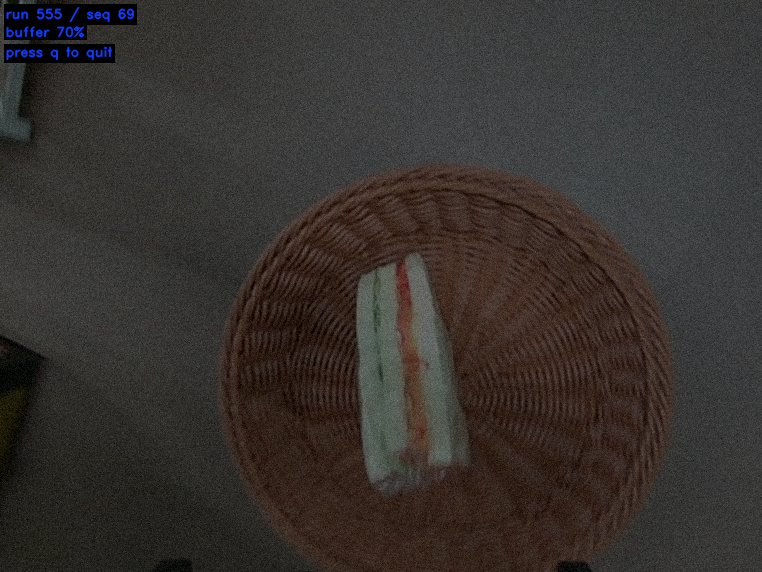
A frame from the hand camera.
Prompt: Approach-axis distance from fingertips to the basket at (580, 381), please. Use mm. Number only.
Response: 267

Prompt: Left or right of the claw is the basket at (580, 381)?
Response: right

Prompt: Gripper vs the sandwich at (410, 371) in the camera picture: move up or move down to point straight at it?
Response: up

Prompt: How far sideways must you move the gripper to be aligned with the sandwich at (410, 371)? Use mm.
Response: right: 5

